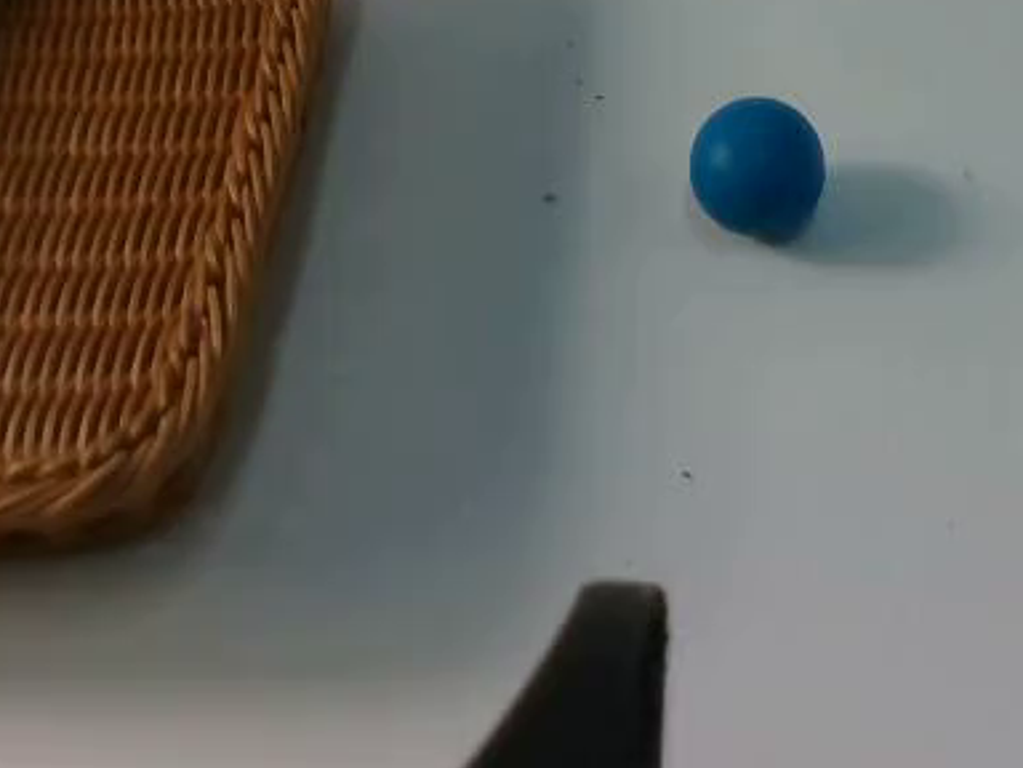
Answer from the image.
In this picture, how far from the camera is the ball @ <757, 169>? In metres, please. 0.465 m, roughly.
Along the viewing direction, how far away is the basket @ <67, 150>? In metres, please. The basket @ <67, 150> sits about 0.528 m away.
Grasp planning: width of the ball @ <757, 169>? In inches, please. Around 1.6 in across.
